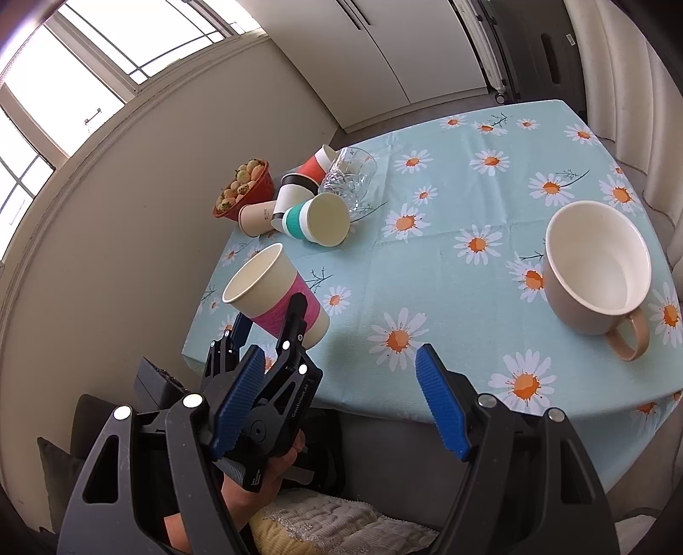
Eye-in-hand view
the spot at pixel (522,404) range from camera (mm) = 158
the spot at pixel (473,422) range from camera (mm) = 68
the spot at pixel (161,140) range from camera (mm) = 661
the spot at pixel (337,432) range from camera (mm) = 644
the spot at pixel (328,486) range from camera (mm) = 492
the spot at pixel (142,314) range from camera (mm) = 636
